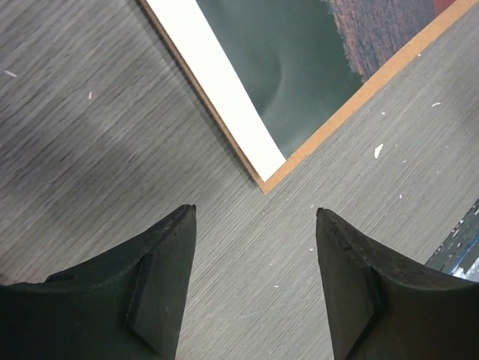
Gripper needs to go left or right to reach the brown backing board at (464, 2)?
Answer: Right
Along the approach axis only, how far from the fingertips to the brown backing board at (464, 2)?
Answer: Roughly 14.4 cm
